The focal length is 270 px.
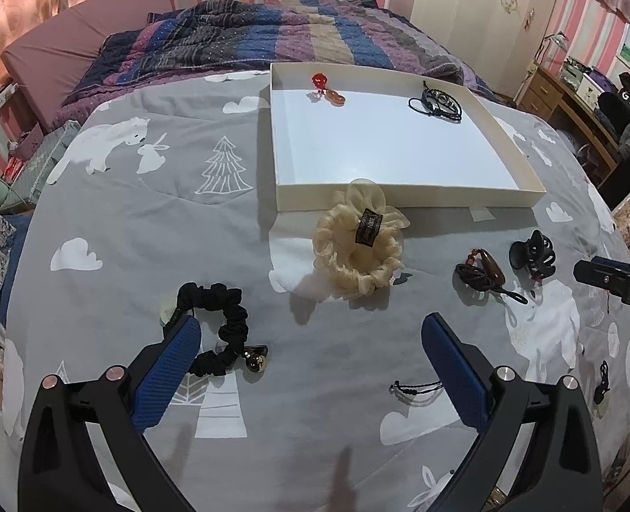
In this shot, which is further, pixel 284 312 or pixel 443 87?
pixel 443 87

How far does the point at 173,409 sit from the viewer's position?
0.14m

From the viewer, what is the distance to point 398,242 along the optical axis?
19.6cm

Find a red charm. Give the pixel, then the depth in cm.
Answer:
(329,93), 31.3 cm

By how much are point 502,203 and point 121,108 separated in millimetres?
541

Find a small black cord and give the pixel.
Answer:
[417,387]

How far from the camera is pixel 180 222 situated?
211mm

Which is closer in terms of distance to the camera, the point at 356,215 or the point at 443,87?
the point at 356,215

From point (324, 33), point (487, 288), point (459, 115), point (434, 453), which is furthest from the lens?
point (324, 33)

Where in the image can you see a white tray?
(402, 192)

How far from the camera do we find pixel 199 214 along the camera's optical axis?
21.6 centimetres

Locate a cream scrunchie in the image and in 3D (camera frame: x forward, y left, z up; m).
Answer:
[358, 252], at (0.201, -0.032, 0.003)

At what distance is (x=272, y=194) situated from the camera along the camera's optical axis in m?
0.23

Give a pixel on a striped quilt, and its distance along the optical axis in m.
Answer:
(275, 37), 0.947 m

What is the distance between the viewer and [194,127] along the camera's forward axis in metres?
0.27

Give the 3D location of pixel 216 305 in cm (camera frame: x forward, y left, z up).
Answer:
(17.3, 6.6, -3.4)

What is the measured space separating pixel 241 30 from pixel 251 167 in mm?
1377

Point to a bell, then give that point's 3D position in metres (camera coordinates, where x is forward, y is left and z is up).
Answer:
[256,360], at (0.161, 0.037, -0.067)

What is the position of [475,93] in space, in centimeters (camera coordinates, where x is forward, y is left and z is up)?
(96.0, -78.4, 76.8)

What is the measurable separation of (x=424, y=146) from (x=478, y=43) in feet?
8.85

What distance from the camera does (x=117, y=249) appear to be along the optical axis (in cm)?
19.1

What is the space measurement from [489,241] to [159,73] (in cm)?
127.8

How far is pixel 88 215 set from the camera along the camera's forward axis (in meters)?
0.20
